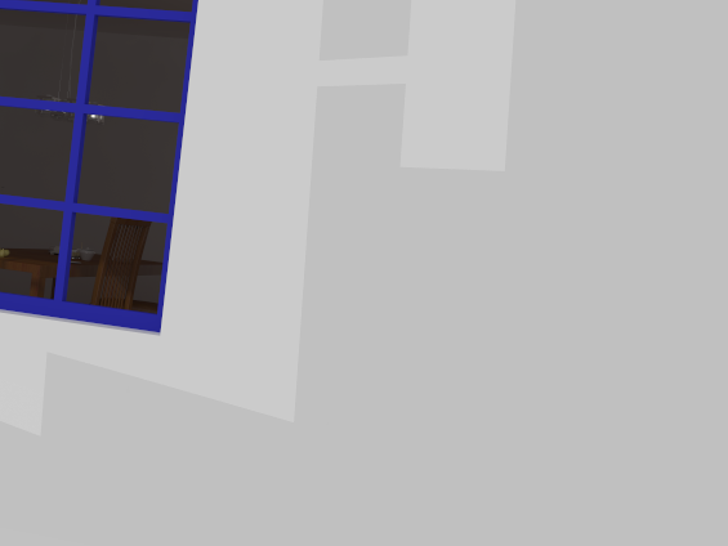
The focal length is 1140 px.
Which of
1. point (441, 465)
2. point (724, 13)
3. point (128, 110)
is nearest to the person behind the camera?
point (724, 13)

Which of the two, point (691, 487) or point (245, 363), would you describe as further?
point (245, 363)

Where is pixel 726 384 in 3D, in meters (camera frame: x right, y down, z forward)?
(1.03, 0.32, 3.27)

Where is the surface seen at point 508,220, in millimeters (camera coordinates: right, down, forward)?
(433, -157, 3418)

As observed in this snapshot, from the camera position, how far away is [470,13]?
3441 mm

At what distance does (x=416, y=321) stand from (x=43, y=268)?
10.5 ft

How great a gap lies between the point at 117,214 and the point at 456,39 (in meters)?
1.28

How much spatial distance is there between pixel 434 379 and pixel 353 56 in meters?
1.03

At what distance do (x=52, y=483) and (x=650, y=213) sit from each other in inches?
83.3

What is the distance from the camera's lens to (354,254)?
354 cm

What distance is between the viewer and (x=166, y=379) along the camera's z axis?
12.1 feet

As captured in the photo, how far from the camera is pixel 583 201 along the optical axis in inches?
132

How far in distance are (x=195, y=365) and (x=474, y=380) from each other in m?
0.90

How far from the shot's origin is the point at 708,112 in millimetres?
3271

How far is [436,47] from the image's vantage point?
347cm

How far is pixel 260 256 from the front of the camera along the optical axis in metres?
3.62

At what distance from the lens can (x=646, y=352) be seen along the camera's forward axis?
10.9 ft

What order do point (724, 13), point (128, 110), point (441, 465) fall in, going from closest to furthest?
1. point (724, 13)
2. point (441, 465)
3. point (128, 110)

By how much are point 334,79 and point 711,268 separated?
1272 mm

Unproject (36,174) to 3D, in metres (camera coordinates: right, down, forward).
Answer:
(-2.76, -0.83, 9.62)

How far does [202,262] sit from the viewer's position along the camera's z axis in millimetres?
3667

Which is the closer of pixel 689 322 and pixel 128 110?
pixel 689 322
